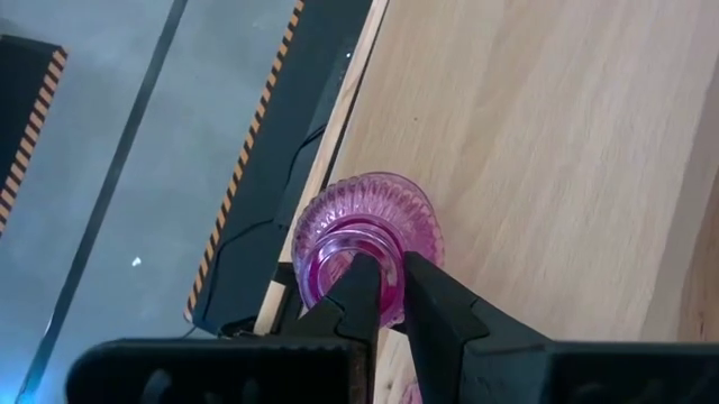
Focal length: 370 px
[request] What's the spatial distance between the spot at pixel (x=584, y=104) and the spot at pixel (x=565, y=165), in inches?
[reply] 1.5 in
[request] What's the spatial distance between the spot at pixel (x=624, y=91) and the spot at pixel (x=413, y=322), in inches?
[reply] 8.1 in
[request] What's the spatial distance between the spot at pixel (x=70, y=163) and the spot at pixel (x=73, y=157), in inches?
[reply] 1.2 in
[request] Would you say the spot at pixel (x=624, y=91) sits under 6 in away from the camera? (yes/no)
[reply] no
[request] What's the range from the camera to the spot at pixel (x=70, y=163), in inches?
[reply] 64.4 in
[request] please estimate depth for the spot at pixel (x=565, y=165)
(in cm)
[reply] 21.1 cm
